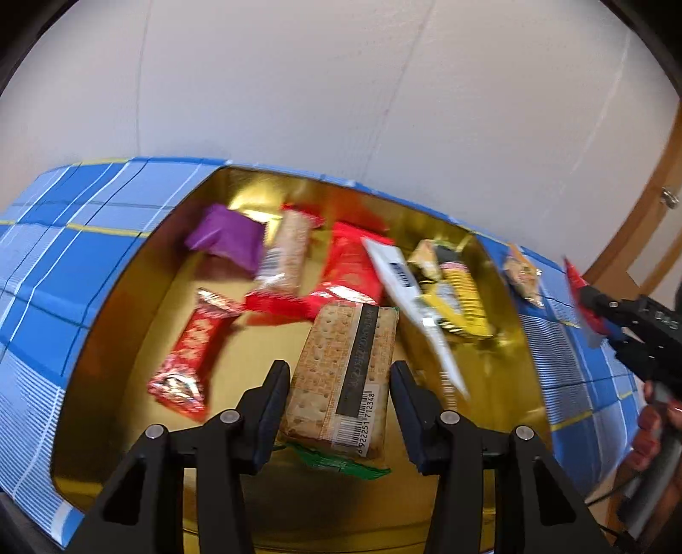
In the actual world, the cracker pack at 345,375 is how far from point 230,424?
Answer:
Approx. 5.6 centimeters.
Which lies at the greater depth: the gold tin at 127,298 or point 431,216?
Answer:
Point 431,216.
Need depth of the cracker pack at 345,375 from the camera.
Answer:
Approx. 11.1 centimeters.
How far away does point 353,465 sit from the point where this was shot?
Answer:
Approx. 9.1 centimeters.
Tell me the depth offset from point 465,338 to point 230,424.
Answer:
Approx. -14.1 centimeters.
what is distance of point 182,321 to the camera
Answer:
Approx. 15.9 centimeters.
